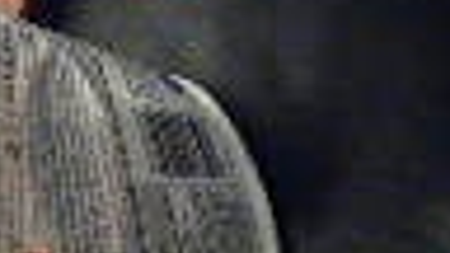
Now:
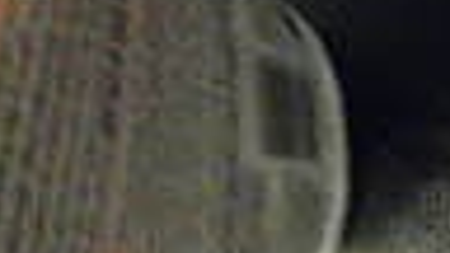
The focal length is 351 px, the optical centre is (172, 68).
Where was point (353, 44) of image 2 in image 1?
[230, 98]
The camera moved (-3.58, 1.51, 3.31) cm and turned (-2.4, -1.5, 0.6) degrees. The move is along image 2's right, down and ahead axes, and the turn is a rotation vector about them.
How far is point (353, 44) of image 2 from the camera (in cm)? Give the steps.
Match in image 1: (230, 98)
Lens distortion: too large to triangulate
Estimated depth ≈ 11.7 cm
